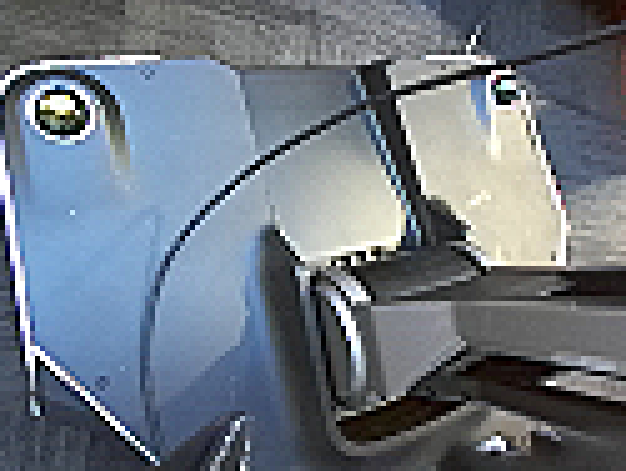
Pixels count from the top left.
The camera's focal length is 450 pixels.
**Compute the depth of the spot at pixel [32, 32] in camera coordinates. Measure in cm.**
Seen from the camera, the spot at pixel [32, 32] lies at a depth of 64.9 cm.

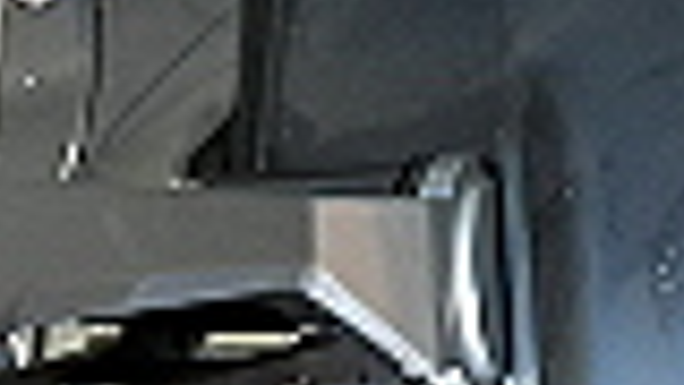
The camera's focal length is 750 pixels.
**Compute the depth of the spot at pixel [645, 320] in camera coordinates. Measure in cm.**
Seen from the camera, the spot at pixel [645, 320] lies at a depth of 36.7 cm.

